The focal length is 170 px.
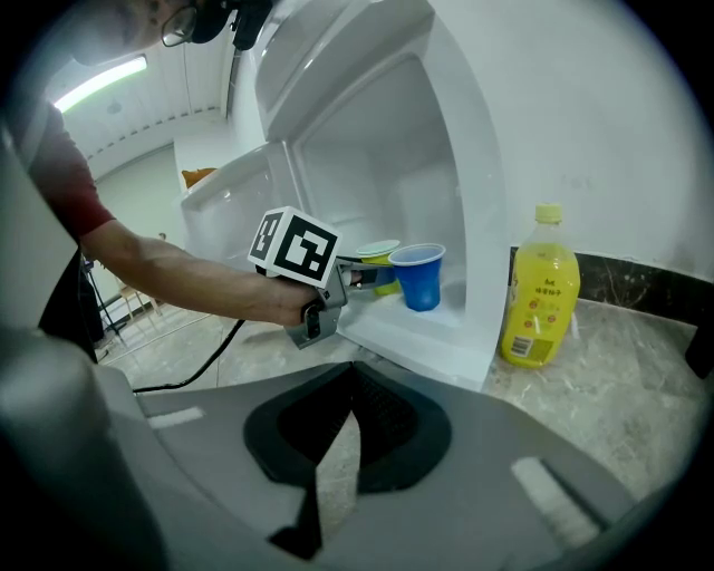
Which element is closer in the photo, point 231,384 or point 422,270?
point 422,270

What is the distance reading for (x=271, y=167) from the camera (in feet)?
0.855

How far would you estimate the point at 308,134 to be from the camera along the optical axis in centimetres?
22.2

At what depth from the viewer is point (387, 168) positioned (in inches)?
12.22

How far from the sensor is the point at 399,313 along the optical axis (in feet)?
0.809

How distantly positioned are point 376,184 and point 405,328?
306 millimetres

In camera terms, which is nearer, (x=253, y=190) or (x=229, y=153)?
(x=253, y=190)

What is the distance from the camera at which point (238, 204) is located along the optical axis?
1.019 ft

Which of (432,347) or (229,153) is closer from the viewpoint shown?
(432,347)

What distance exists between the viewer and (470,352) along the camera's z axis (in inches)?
6.85

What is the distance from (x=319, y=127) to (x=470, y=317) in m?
0.340

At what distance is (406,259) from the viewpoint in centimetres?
24.8

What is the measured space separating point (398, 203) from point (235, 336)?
58.7 cm

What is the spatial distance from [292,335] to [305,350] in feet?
0.449

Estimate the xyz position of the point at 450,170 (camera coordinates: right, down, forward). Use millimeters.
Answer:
(162, -186, 230)

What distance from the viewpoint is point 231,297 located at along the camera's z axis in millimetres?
157

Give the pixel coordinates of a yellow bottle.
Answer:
(539, 289)

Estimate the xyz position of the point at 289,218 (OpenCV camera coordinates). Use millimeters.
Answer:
(-60, -59, 147)
